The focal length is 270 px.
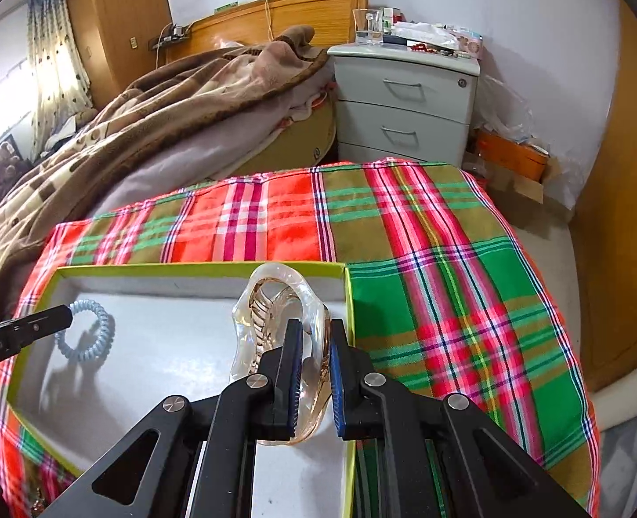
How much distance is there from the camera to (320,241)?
20.2cm

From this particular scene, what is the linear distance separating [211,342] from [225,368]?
0.069ft

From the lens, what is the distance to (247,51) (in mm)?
739

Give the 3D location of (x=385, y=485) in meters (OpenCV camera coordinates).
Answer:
(0.014, 0.046, 0.040)

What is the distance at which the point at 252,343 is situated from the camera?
11.5cm

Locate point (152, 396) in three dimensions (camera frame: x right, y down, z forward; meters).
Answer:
(-0.104, 0.087, 0.130)

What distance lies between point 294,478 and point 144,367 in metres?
0.12

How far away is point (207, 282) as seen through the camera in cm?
16.7

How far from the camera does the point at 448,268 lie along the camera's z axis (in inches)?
6.91

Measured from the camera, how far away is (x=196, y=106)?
47.0 cm

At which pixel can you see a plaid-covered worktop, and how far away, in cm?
[437,251], 18.5 cm

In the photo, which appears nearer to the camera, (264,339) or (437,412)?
(437,412)

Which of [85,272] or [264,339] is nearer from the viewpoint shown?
[264,339]

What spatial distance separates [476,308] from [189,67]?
136.9 cm

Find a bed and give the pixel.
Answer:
(160, 110)

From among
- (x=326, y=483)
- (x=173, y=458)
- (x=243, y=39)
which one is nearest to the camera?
(x=173, y=458)

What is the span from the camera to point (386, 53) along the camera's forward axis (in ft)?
1.70

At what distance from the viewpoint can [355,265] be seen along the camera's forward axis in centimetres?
18.8

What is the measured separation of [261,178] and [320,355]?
0.676ft
